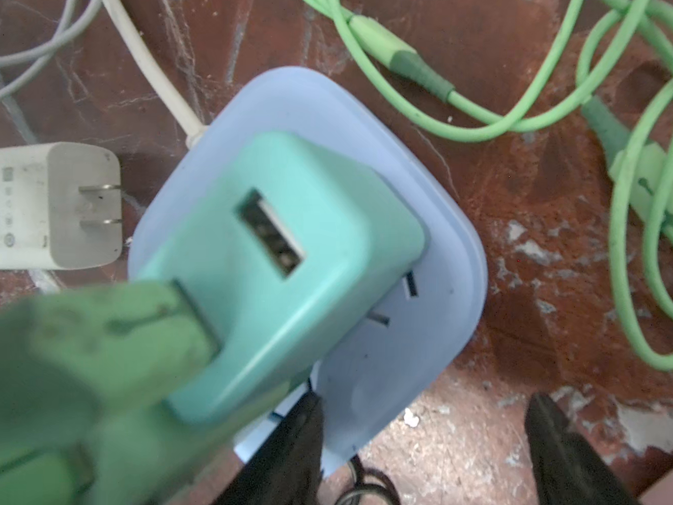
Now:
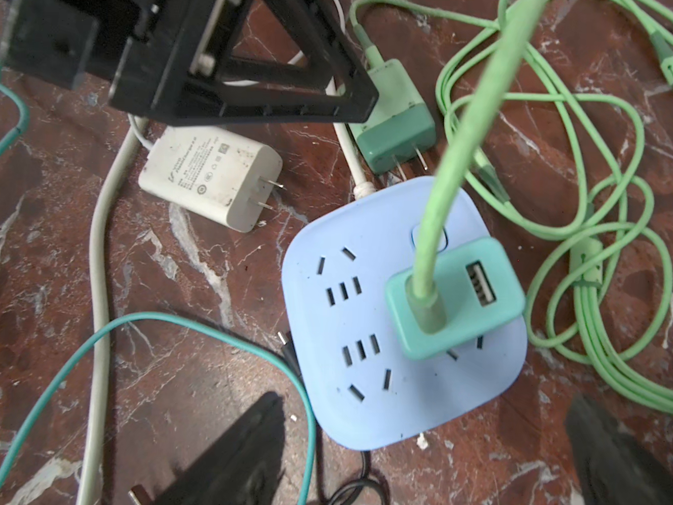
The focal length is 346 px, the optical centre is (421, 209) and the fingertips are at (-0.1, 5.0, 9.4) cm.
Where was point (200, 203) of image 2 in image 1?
[18, 257]
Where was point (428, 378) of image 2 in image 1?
[359, 364]
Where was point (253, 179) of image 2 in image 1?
[69, 196]
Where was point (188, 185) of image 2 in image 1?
out of view
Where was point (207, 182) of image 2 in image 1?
[11, 227]
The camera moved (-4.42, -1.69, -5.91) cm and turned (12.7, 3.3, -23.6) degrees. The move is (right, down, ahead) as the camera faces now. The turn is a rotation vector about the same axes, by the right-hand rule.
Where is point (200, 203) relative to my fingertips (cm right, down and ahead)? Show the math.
In image 1: (18, 257)
Lens distortion: small
With the camera's turn undone = (18, 257) rotated by (-12.7, -3.3, 23.6) degrees = (-33, 156)
Parallax in x = -33 - 200 = -233 px
Pixels from centre = -33 - 421 = -454 px
Depth = (focal length * move right - pixels from centre * move ahead) / parallax = (346 * (-4.42) - (-454) * (-5.91)) / (-233) = (-1529.32 - 2683.14) / (-233) = -4212.46 / (-233) = 18.1 cm
Right of the camera = (x - centre x) * depth / focal length = (200 - 421) * 18.1 / 346 = -11.6 cm
Down from the camera = (y - centre y) * depth / focal length = (203 - 209) * 18.1 / 346 = -0.3 cm
Offset = (right, down, depth) - fingertips = (-11.6, -0.3, 18.1) - (-0.1, 5.0, 9.4) = (-11.5, -5.3, 8.7) cm
Would the fingertips close on that exact spot? no
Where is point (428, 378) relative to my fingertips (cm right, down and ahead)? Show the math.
In image 1: (359, 364)
Lens distortion: small
With the camera's turn undone = (359, 364) rotated by (-12.7, -3.3, 23.6) degrees = (247, 419)
Parallax in x = 247 - 428 = -181 px
Pixels from centre = 247 - 421 = -174 px
Depth = (focal length * move right - pixels from centre * move ahead) / parallax = (346 * (-4.42) - (-174) * (-5.91)) / (-181) = (-1529.32 - 1028.34) / (-181) = -2557.66 / (-181) = 14.1 cm
Right of the camera: about 0.3 cm
Down from the camera: about 6.5 cm
Offset = (right, down, depth) - fingertips = (0.3, 6.5, 14.1) - (-0.1, 5.0, 9.4) = (0.4, 1.5, 4.7) cm
Would the fingertips close on that exact spot? no
